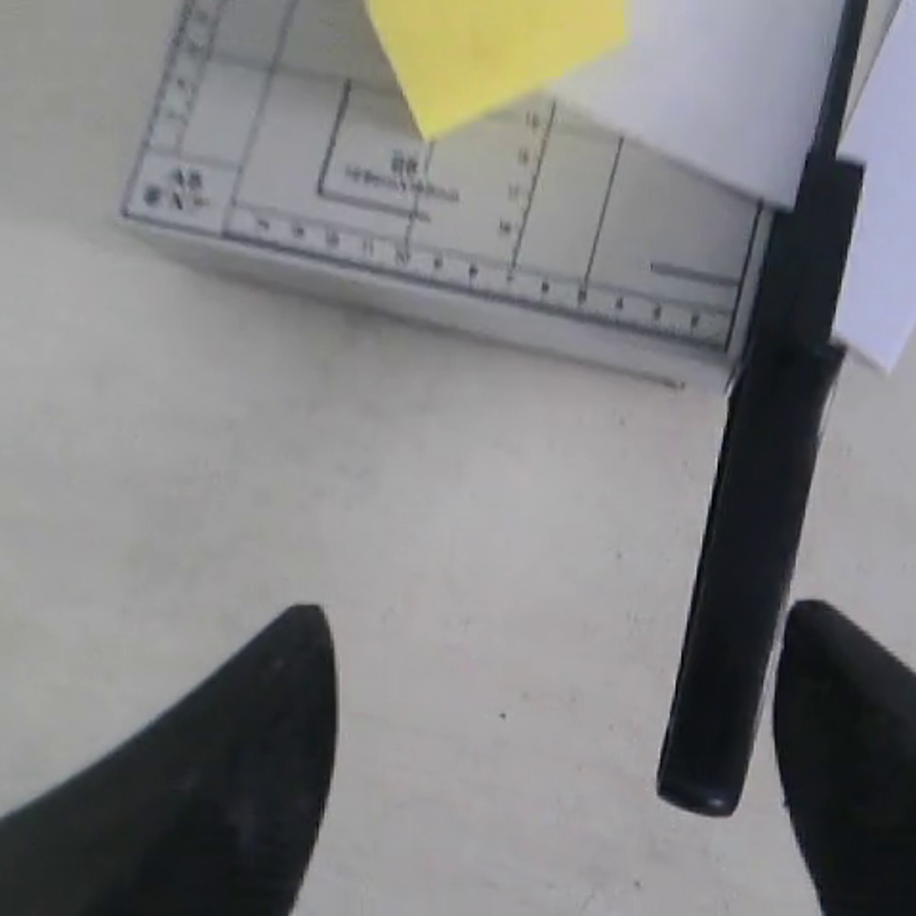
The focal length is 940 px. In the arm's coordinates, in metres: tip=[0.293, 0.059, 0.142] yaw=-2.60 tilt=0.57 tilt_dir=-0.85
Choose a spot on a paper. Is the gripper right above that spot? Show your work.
Paper: at (468, 58)
Where the gripper would land: (606, 637)
Offset right in the image ≈ -0.032 m
Offset up in the image ≈ 0.139 m
Image right, in the arm's axes = (cos(yaw), sin(yaw)) = (cos(-2.60), sin(-2.60)) = (-0.857, -0.516)
Image up, in the arm's axes = (-sin(yaw), cos(yaw)) = (0.516, -0.857)
Move = offset right × image right + offset up × image up = -0.032 × (-0.857, -0.516) + 0.139 × (0.516, -0.857) = (0.099, -0.103) m
Target = tip + move = (0.293, 0.059) + (0.099, -0.103) = (0.392, -0.044) m
Distance to move = √(0.099² + (-0.103)²) = 0.143 m
Lined up (within 0.02 m)? 0.143 ≥ 0.02, so no
